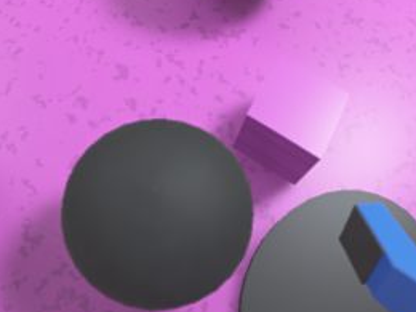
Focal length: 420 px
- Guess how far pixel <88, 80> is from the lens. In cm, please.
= 16.7
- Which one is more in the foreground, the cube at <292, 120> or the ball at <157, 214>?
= ball
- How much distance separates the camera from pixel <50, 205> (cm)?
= 14.7
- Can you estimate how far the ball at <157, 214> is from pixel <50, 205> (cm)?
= 7.1
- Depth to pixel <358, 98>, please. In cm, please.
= 17.9
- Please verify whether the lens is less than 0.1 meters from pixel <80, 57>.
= nope
